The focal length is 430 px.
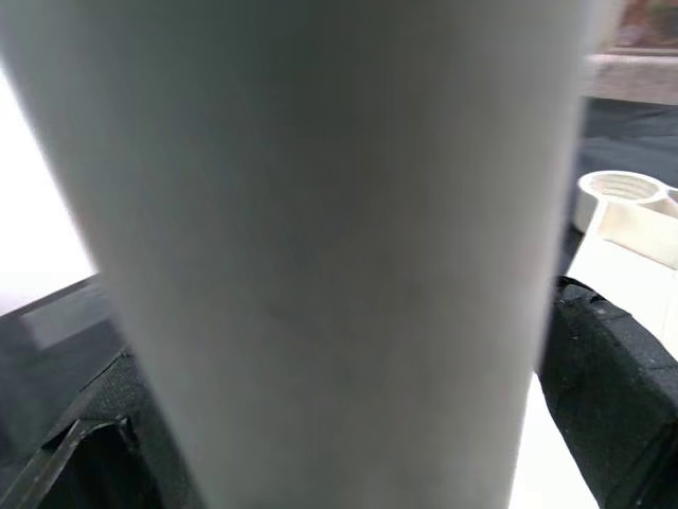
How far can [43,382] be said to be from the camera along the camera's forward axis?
24.6 centimetres

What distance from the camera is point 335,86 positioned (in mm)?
43

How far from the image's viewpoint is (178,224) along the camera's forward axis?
4.9 centimetres

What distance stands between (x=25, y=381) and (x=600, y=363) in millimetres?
291

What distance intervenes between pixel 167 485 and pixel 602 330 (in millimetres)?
73

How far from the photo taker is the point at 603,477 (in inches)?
2.64

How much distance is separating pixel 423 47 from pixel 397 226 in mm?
18

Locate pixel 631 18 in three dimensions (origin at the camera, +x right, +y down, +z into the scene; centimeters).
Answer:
(56.2, -44.7, 83.1)

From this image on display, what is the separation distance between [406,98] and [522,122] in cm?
1.4

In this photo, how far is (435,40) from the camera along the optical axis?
42 mm

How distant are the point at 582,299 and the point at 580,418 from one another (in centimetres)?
2.0

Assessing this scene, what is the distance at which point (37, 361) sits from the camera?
26.1 centimetres

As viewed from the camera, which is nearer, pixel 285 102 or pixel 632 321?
pixel 285 102

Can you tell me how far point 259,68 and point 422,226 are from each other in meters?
0.024

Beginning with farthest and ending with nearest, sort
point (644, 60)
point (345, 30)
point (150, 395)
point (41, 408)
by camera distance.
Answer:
point (644, 60) → point (41, 408) → point (150, 395) → point (345, 30)

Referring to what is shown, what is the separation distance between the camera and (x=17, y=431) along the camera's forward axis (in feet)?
0.722

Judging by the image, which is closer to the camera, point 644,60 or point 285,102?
point 285,102

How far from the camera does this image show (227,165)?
0.046 meters

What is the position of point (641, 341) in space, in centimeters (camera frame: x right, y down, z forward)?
(4.6, 1.4, 6.6)

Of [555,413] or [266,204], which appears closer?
[266,204]

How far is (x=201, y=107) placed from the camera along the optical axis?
0.145 ft

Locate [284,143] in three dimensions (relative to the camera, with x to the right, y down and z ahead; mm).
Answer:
(-6, -11, 45)

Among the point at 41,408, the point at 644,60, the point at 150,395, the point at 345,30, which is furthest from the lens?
the point at 644,60
